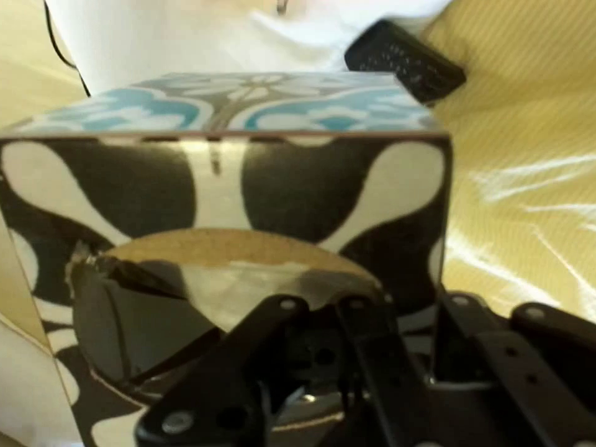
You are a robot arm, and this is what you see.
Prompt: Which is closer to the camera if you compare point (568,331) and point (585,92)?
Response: Point (568,331)

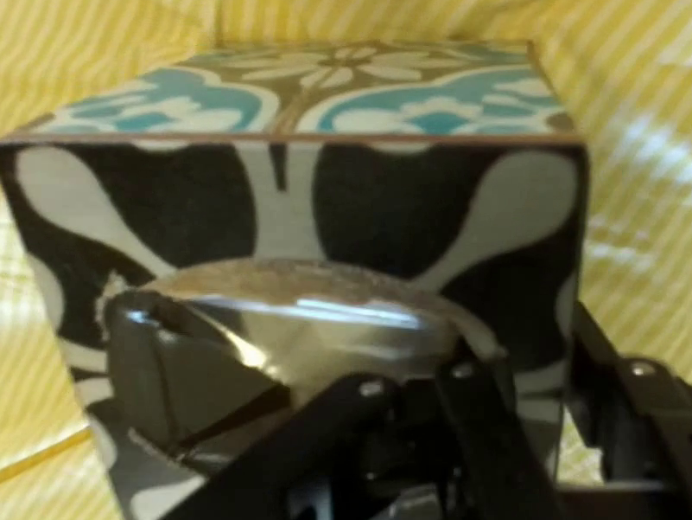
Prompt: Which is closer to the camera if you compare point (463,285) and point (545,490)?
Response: Point (545,490)

